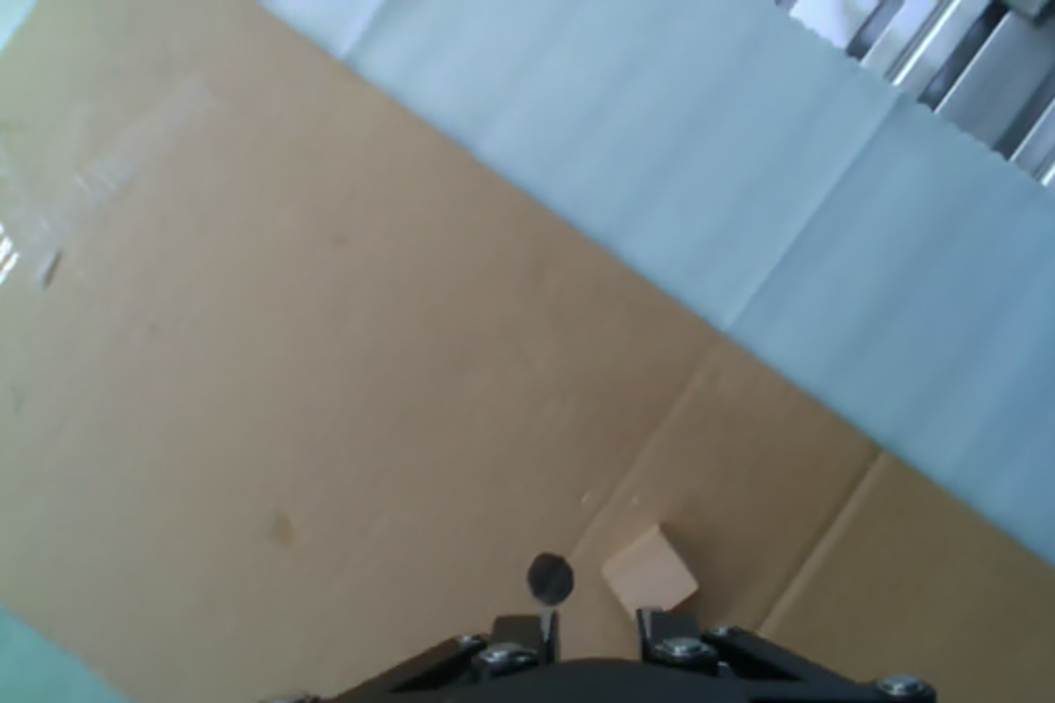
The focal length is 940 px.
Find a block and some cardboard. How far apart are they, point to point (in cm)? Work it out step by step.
Block: at (649, 574), depth ~ 39.0 cm
Cardboard: at (338, 393), depth ~ 42.6 cm
Offset across the image ~ 15.7 cm
Depth offset = 42.6 - 39.0 = 3.6 cm
Distance = sqrt(offset across the image**2 + depth offset**2) = sqrt(15.7**2 + 3.6**2) = 16.1 cm
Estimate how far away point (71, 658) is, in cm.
43.0
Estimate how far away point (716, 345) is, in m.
0.420
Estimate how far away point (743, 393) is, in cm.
41.8
